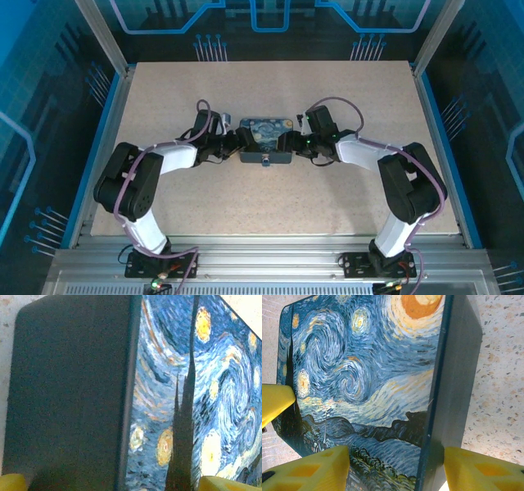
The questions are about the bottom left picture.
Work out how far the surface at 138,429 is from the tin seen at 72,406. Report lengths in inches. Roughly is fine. 1 inch
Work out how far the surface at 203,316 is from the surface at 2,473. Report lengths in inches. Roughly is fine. 4 inches
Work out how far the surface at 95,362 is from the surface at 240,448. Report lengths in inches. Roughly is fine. 4 inches
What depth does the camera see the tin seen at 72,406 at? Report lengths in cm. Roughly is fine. 7 centimetres
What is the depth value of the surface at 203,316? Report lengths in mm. 87 millimetres
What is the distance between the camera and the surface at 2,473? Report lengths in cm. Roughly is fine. 10 centimetres
